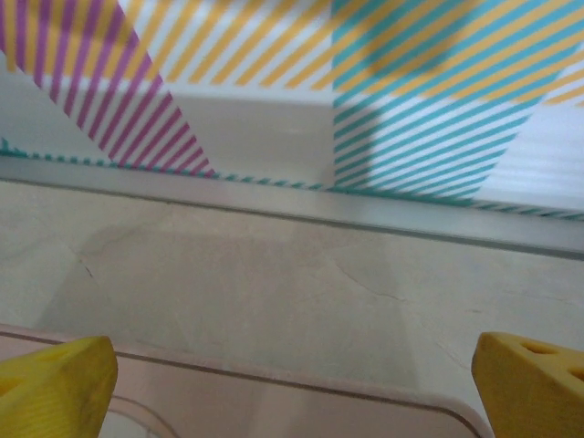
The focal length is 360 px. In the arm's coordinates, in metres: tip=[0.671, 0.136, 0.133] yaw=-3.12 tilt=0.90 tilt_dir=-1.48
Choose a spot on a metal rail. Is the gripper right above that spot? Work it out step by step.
Metal rail: at (292, 205)
Where the gripper would land: (313, 371)
Gap right in the picture ≈ -0.010 m
Gap up in the picture ≈ 0.102 m
Picture right, in the arm's axes = (cos(yaw), sin(yaw)) = (cos(-3.12), sin(-3.12)) = (-1.000, -0.022)
Picture up, in the arm's axes = (-sin(yaw), cos(yaw)) = (0.022, -1.000)
Move = gap right × picture right + gap up × picture up = -0.010 × (-1.000, -0.022) + 0.102 × (0.022, -1.000) = (0.012, -0.102) m
New position = tip + move = (0.671, 0.136) + (0.012, -0.102) = (0.683, 0.034) m
Distance to move = √(0.012² + (-0.102)²) = 0.103 m
Lined up (within 0.02 m)? 0.103 ≥ 0.02, so no
